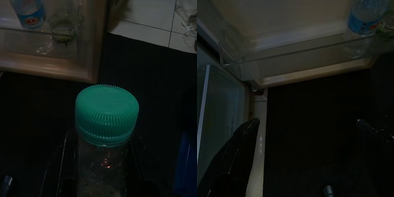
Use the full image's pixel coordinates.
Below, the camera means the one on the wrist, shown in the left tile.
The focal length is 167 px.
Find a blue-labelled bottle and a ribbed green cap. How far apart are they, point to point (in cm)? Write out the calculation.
Blue-labelled bottle: pixel (28, 12), depth: about 31.9 cm
Ribbed green cap: pixel (107, 114), depth: about 6.5 cm
Offset across the image: about 20.6 cm
Depth offset = 31.9 - 6.5 = 25.4 cm
Distance = sqrt(offset across the image^2 + depth offset^2) = sqrt(20.6^2 + 25.4^2) = 32.7 cm
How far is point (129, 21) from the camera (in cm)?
94.1
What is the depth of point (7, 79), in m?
0.81
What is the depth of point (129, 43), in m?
0.89
